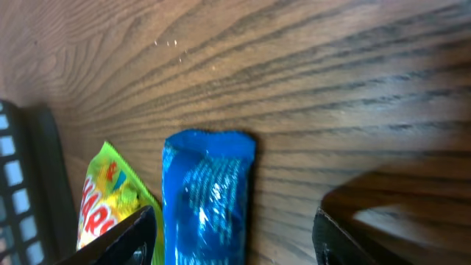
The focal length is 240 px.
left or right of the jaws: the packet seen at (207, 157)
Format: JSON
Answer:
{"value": "left"}
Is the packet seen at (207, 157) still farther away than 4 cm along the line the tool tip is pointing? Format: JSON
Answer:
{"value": false}
